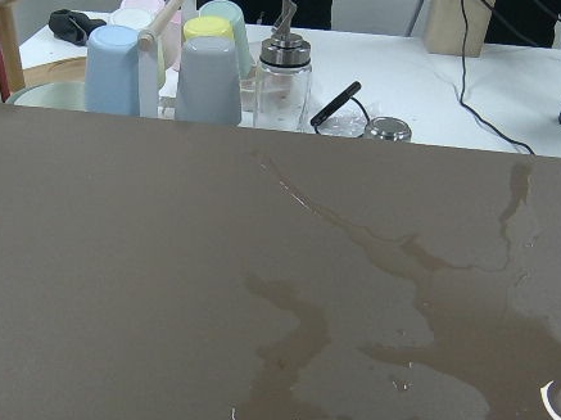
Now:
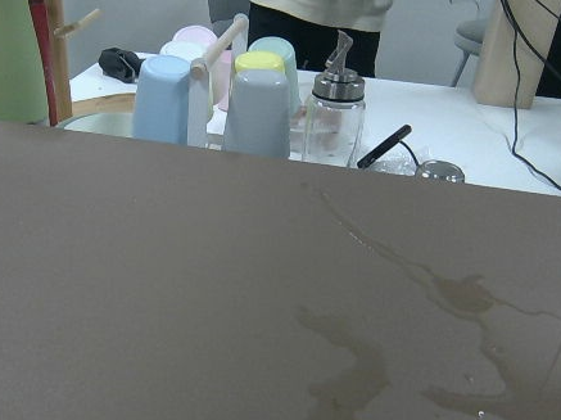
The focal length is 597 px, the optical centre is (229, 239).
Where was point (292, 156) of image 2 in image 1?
[243, 119]
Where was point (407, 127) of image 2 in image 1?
[357, 84]
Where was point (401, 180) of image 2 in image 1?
[346, 143]
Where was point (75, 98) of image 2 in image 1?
[26, 65]
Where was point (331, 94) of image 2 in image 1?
[278, 60]
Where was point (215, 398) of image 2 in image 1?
[170, 366]
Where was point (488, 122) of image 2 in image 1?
[438, 72]
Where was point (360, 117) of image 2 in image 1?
[307, 80]
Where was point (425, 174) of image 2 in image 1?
[373, 131]
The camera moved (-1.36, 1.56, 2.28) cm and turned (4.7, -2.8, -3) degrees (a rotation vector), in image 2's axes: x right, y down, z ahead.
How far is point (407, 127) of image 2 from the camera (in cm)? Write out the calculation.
Same point in image 1: (357, 84)
Lens distortion: small
Without the rotation = (357, 84) rotated by (-4.7, 2.8, 3) degrees = (392, 141)
Disparity in x = 392 − 407 = -15 px
Pixels from centre = 392 − 229 = 163 px
Depth = (focal length × move right − pixels from centre × move ahead) ÷ disparity = (597 × (-1.36) − 163 × 2.28) ÷ (-15) = (-811.92 − 371.64) ÷ (-15) = -1183.56 ÷ (-15) = 78.9 cm
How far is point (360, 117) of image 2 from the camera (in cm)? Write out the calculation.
Same point in image 1: (307, 80)
Lens distortion: small
Without the rotation = (307, 80) rotated by (-4.7, 2.8, 3) degrees = (342, 135)
Disparity in x = 342 − 360 = -18 px
Pixels from centre = 342 − 229 = 113 px
Depth = (focal length × move right − pixels from centre × move ahead) ÷ disparity = (597 × (-1.36) − 113 × 2.28) ÷ (-18) = (-811.92 − 257.64) ÷ (-18) = -1069.56 ÷ (-18) = 59.4 cm
